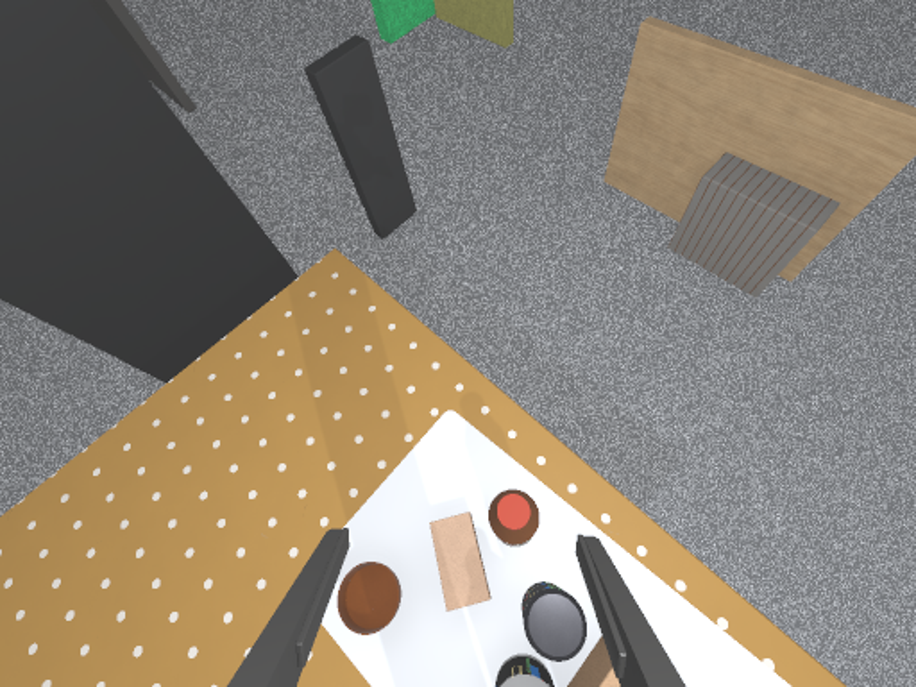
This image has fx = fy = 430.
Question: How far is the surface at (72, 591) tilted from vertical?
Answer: about 90°

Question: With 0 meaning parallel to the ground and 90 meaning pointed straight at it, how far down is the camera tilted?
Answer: about 63°

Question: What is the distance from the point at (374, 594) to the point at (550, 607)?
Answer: about 231 mm

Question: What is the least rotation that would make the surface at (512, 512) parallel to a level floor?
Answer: about 0°

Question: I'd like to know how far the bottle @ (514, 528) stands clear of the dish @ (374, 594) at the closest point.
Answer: about 123 mm

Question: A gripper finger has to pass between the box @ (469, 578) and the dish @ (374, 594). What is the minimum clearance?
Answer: about 48 mm

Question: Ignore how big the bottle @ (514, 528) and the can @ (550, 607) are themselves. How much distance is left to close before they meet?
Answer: about 41 mm

